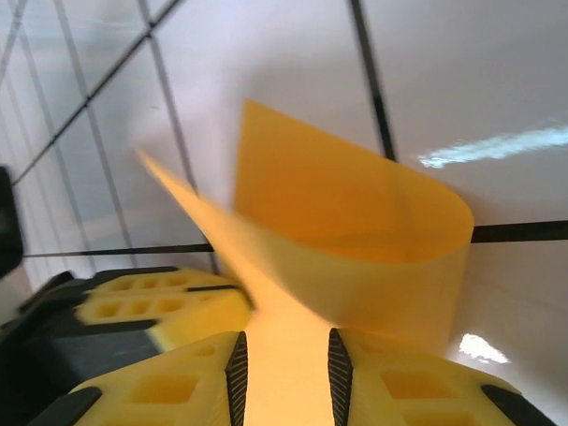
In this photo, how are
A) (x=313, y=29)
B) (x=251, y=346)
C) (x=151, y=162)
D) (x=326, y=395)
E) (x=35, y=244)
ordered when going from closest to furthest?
(x=313, y=29)
(x=326, y=395)
(x=251, y=346)
(x=151, y=162)
(x=35, y=244)

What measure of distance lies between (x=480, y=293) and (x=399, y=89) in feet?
0.173

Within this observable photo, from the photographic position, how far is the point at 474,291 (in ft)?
0.292

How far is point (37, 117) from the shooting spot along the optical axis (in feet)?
1.069

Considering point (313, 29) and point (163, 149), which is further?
point (163, 149)

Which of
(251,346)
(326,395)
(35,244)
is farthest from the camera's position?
(35,244)

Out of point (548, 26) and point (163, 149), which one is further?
point (163, 149)

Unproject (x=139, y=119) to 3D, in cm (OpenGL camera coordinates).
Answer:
(-7.4, 4.8, -18.9)

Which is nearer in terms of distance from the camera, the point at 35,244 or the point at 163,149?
the point at 163,149

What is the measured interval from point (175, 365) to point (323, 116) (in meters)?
0.076

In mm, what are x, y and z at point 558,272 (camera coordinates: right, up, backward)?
(57, -12, -76)

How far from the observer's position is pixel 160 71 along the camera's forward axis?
163mm

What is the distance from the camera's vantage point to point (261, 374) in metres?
0.166

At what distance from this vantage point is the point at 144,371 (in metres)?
0.070

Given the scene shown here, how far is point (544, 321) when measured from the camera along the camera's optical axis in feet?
0.263

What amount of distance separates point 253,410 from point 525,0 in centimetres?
18.7

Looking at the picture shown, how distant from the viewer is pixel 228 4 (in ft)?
0.405

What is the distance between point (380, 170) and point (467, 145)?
0.023 m

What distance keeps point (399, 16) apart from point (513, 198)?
48 millimetres

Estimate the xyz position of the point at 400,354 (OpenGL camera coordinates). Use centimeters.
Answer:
(2.4, -2.8, -7.4)

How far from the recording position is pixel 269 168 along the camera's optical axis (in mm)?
129

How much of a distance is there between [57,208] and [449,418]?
38.9 cm

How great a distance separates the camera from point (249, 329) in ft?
0.536
